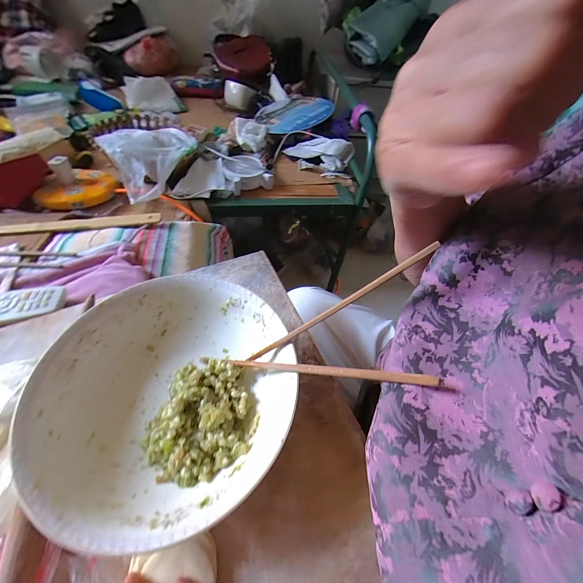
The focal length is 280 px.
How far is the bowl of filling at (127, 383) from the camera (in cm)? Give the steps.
Edges: (12, 415), (294, 415)
Actual size ≈ 26.7 cm
Apparent size = 294 - 12 = 282 px
Distance = focal length * actual size / apparent size = 280 * 26.7 / 282 = 26.5 cm
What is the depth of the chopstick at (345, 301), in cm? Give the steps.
Edges: (250, 361), (440, 244)
Actual size ≈ 18.6 cm
Apparent size = sqrt((440 - 250)^2 + (361 - 244)^2) = 223 px
Distance = focal length * actual size / apparent size = 280 * 18.6 / 223 = 23.4 cm
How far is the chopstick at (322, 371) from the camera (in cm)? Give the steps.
Edges: (229, 362), (442, 382)
Actual size ≈ 17.5 cm
Apparent size = sqrt((442 - 229)^2 + (382 - 362)^2) = 214 px
Distance = focal length * actual size / apparent size = 280 * 17.5 / 214 = 22.9 cm
